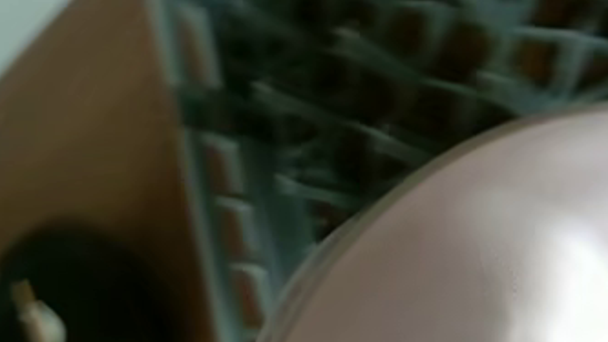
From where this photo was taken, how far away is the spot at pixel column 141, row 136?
20.3 inches.
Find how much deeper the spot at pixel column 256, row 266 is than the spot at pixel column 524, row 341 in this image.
7.7 inches.
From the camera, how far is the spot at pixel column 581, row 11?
12.1 inches.
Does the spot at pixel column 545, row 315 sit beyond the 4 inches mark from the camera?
Yep.
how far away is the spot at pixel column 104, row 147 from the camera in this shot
21.4 inches.
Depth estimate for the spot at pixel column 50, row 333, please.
20.9 inches.
